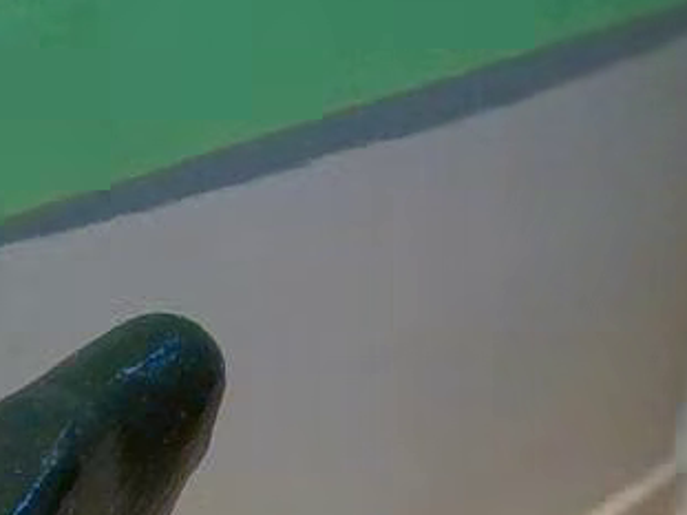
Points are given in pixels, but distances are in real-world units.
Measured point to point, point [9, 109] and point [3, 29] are 0.032 metres apart.
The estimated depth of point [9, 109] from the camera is 0.367 metres.
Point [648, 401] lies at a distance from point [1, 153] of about 0.655 metres.
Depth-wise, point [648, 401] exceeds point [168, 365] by 0.747 metres.
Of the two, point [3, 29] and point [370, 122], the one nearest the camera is point [3, 29].
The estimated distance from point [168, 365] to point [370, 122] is 0.393 metres.
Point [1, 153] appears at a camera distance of 0.373 metres.
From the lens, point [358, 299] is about 0.531 metres away.
